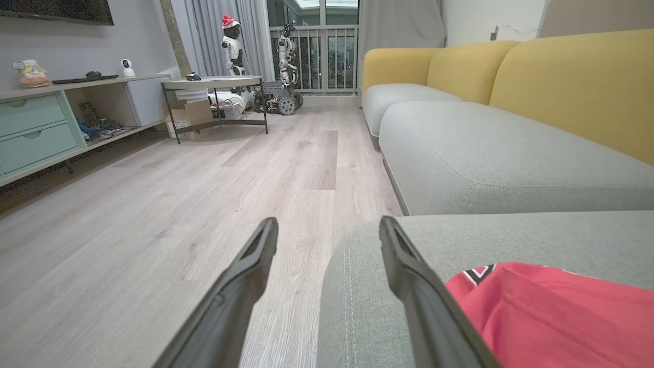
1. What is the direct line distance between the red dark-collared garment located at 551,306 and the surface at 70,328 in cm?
93.9
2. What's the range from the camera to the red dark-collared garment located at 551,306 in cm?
13.8
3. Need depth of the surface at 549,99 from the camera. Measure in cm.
102.2
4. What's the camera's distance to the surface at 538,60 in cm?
109.4
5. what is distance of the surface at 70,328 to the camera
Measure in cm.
60.7
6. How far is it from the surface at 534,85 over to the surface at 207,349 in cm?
150.1
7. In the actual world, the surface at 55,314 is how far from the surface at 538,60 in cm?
192.7
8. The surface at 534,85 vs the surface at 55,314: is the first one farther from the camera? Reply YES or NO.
YES
